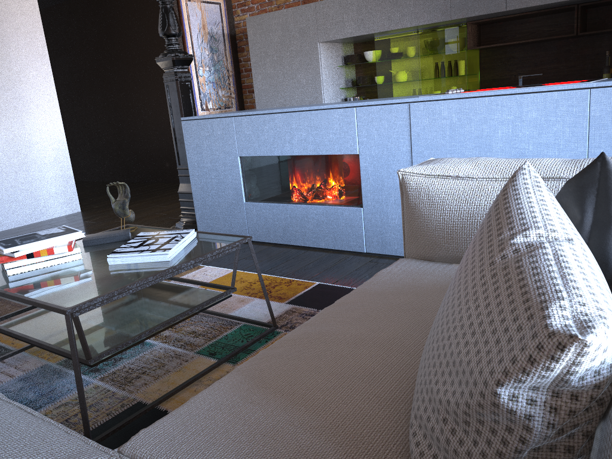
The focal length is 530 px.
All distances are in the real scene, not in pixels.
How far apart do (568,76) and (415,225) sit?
13.2 feet

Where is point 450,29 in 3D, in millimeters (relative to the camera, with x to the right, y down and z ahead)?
(1354, -1908, 4973)

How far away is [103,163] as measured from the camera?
24.5 ft

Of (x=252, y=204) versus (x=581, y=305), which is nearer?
(x=581, y=305)

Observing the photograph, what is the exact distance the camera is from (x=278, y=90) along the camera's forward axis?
232 inches

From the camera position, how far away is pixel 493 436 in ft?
1.82

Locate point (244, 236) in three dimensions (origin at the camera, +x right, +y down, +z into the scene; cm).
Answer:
(-23, 1, 201)

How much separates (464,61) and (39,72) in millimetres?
3957

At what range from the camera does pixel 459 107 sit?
97.6 inches

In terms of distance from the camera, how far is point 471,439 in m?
0.59

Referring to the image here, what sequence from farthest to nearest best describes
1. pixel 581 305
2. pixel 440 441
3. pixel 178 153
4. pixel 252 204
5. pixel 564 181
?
1. pixel 178 153
2. pixel 252 204
3. pixel 564 181
4. pixel 440 441
5. pixel 581 305

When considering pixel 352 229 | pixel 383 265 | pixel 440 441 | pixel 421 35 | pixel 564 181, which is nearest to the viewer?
pixel 440 441

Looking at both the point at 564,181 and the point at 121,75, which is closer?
the point at 564,181

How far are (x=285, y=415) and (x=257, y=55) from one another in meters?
5.56

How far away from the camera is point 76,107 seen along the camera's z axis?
7494 mm

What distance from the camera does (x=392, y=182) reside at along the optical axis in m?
2.78

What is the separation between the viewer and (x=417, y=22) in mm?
4796

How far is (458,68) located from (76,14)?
5.04 metres

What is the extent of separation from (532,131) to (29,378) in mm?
2254

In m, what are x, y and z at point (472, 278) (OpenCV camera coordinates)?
(0.21, 0.06, 0.68)

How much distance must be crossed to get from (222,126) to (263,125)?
35 centimetres

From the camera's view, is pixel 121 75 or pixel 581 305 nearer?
pixel 581 305

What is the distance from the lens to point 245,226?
11.5ft
